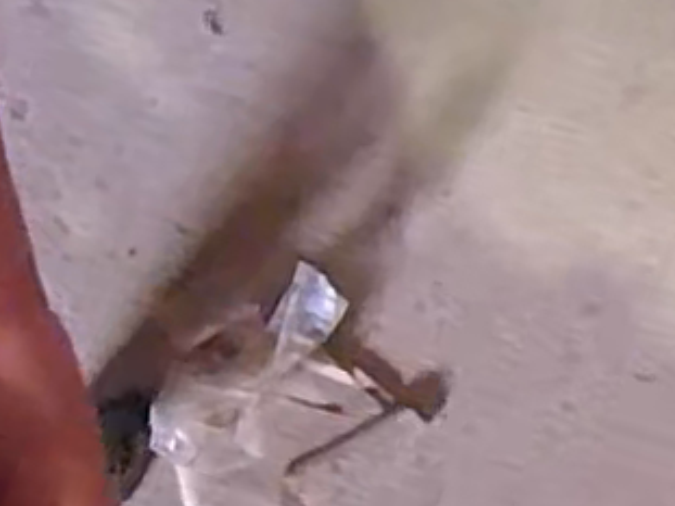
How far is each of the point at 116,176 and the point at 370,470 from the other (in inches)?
4.97

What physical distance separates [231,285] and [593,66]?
146 mm

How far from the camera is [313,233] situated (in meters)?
0.440

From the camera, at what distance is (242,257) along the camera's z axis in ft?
1.428

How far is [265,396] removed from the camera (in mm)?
404

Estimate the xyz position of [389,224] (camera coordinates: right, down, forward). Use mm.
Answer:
(17, -9, 440)

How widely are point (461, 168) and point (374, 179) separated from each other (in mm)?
29

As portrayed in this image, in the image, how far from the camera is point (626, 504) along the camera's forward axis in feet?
1.356

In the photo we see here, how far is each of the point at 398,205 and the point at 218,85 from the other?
74 millimetres

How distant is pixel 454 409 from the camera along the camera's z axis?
1.377ft

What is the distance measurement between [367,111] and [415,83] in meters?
0.019

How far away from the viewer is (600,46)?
18.31 inches

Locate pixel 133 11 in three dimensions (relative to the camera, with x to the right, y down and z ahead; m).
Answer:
(-0.068, -0.080, 0.445)

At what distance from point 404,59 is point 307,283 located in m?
0.102

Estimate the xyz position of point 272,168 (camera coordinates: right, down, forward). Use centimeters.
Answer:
(-2.2, -2.8, 44.8)

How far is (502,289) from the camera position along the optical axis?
1.427 feet

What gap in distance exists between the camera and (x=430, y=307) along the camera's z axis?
0.431 meters

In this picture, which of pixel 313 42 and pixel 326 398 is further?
pixel 313 42

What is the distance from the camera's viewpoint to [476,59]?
461 mm
